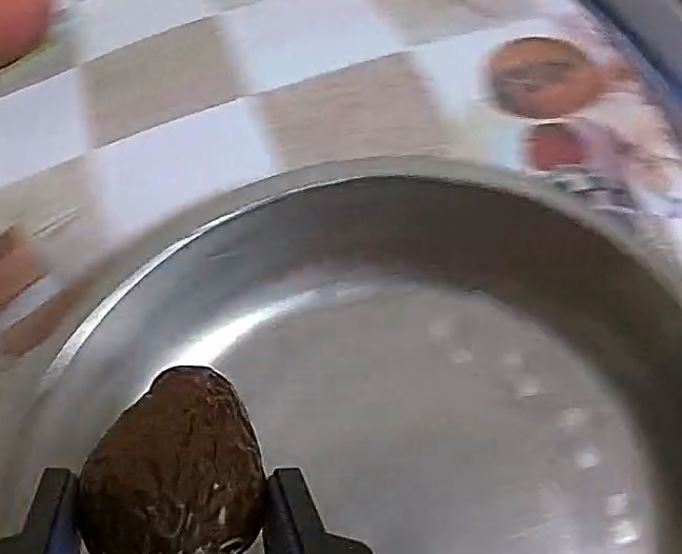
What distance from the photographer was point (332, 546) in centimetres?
9.4

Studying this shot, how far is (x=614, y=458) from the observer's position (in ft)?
0.61

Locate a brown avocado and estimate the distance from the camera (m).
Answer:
(175, 478), 0.102 m

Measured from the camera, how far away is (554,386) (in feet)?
0.65

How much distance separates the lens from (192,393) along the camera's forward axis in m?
0.12

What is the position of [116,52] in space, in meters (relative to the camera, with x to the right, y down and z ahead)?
(-0.097, -0.104, 0.268)

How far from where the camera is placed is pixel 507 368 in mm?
200

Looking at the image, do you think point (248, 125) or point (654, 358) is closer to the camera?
point (654, 358)

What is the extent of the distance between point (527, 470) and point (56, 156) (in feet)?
0.69

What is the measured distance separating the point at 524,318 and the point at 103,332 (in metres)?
0.13

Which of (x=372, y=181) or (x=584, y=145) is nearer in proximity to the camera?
(x=372, y=181)

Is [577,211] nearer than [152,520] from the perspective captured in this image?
No

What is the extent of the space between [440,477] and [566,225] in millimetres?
84

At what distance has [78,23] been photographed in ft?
0.95

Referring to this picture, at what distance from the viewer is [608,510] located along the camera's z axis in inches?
7.09

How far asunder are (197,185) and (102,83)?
7.7cm

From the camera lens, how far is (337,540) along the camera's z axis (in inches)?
3.76

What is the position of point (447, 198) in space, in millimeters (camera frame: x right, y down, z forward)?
(34, -24, 200)
